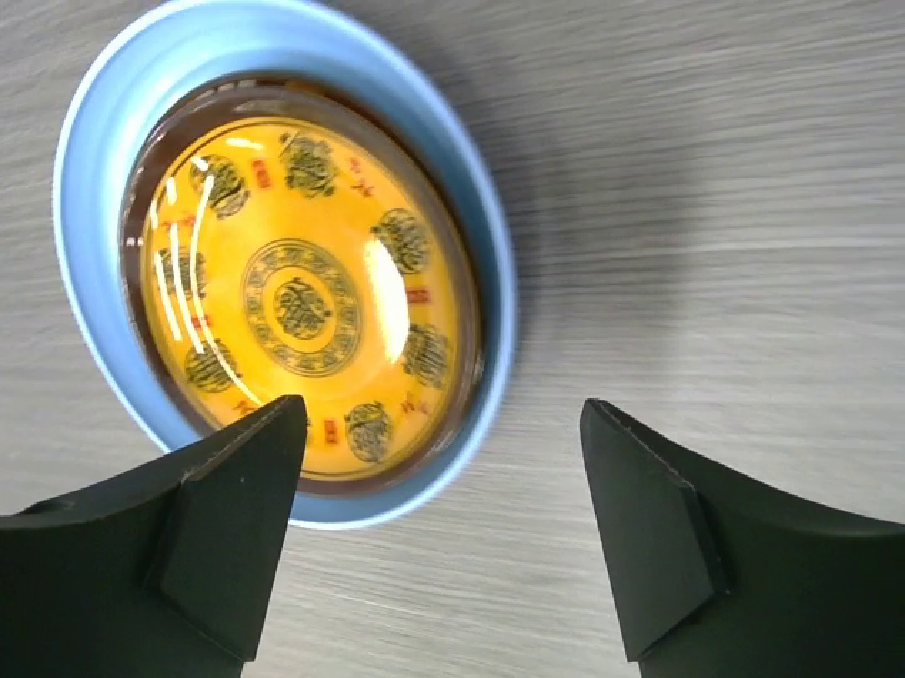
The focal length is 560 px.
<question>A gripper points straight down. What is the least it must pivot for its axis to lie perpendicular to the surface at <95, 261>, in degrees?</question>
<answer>45</answer>
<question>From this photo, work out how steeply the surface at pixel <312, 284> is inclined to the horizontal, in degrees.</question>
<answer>0</answer>
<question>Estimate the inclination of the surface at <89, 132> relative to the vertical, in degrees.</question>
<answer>41</answer>
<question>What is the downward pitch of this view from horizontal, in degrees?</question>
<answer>62</answer>
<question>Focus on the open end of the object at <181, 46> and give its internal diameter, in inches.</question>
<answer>7</answer>
